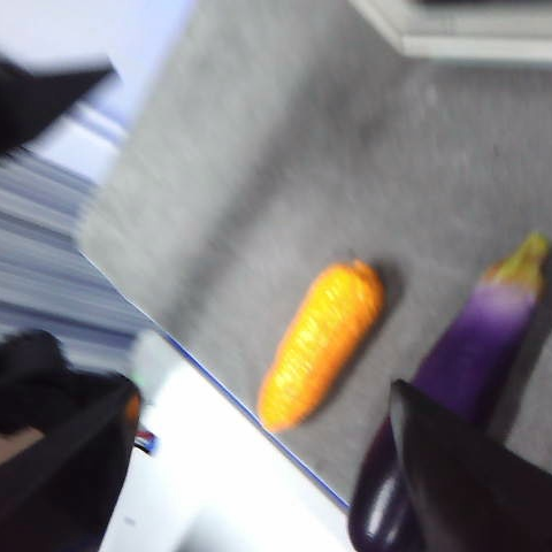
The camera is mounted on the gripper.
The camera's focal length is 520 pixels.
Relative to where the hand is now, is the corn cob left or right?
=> right
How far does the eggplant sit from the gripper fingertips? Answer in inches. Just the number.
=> 7.4
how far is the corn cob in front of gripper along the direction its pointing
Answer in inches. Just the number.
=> 8.1
